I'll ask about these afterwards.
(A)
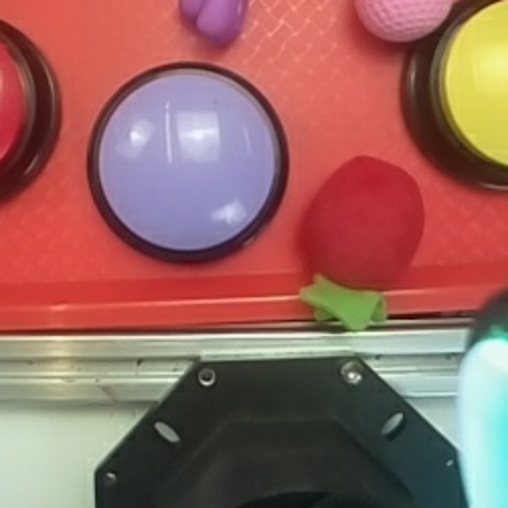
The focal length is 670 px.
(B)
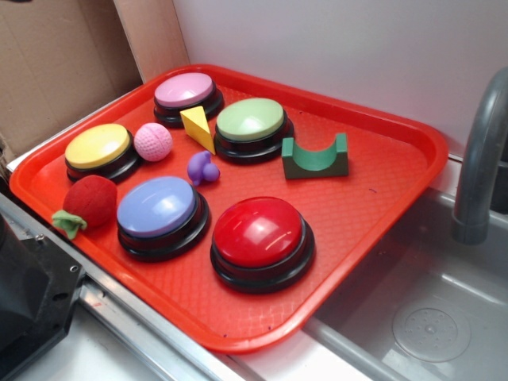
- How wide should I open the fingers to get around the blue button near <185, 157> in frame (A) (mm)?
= 78
